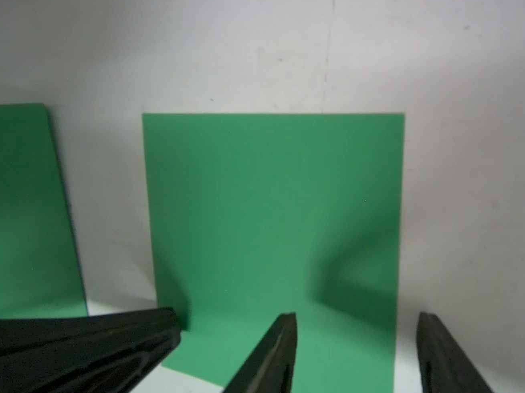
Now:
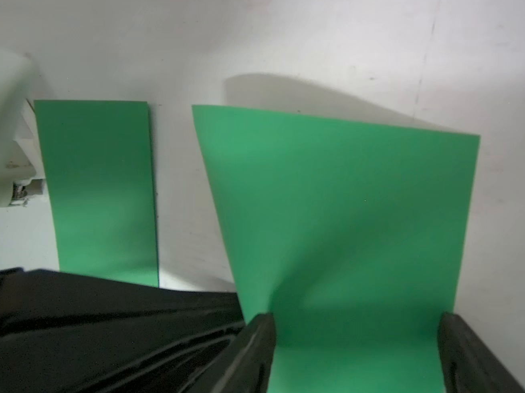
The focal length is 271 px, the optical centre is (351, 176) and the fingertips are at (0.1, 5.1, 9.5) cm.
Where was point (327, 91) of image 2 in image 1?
[237, 76]
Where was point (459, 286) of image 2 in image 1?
[400, 266]
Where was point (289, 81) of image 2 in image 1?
[197, 68]
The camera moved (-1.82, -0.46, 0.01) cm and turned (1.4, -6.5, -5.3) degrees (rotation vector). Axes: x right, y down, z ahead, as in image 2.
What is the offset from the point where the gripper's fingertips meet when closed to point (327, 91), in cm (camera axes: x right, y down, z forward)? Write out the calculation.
Match in image 1: (237, 76)
Lens distortion: small
With the camera's turn undone = (237, 76) rotated by (-1.4, 6.5, 5.3) degrees = (281, 79)
Parallax in x = 281 − 327 = -46 px
Pixels from centre = 281 − 351 = -70 px
Depth = (focal length × move right − pixels from centre × move ahead) / parallax = (271 × (-1.82) − (-70) × 0.01) / (-46) = (-493.22 − (-0.7)) / (-46) = -492.52 / (-46) = 10.7 cm
Right of the camera ≈ -1.0 cm
Down from the camera ≈ -3.1 cm
From the fingertips = (right, down, depth) − fingertips = (-1.0, -3.1, 10.7) − (0.1, 5.1, 9.5) = (-1.1, -8.2, 1.2) cm
Between the fingers? no
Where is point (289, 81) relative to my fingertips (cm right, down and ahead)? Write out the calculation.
Match in image 1: (197, 68)
Lens distortion: small
With the camera's turn undone = (197, 68) rotated by (-1.4, 6.5, 5.3) degrees = (246, 70)
Parallax in x = 246 − 289 = -43 px
Pixels from centre = 246 − 351 = -105 px
Depth = (focal length × move right − pixels from centre × move ahead) / parallax = (271 × (-1.82) − (-105) × 0.01) / (-43) = (-493.22 − (-1.05)) / (-43) = -492.17 / (-43) = 11.4 cm
Right of the camera ≈ -2.6 cm
Down from the camera ≈ -3.7 cm
From the fingertips = (right, down, depth) − fingertips = (-2.6, -3.7, 11.4) − (0.1, 5.1, 9.5) = (-2.7, -8.8, 1.9) cm
Between the fingers? no
